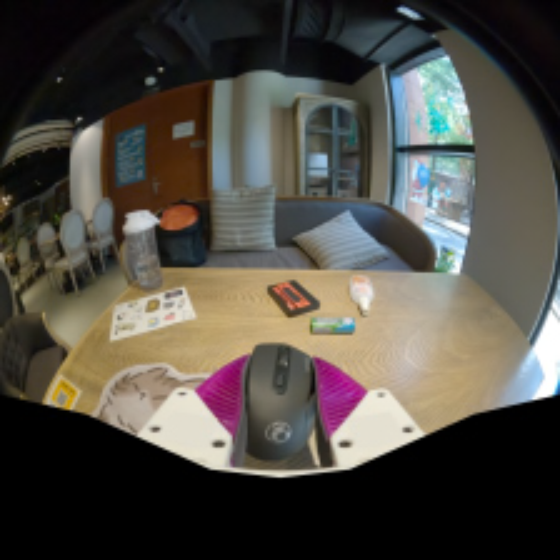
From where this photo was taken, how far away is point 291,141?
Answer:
2.24 m
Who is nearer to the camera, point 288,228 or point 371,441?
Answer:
point 371,441
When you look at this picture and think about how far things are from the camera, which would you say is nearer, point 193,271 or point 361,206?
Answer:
point 193,271
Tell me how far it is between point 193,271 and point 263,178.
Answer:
2.09 m
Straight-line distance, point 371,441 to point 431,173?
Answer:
1.97 m
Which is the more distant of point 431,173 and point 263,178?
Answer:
point 263,178
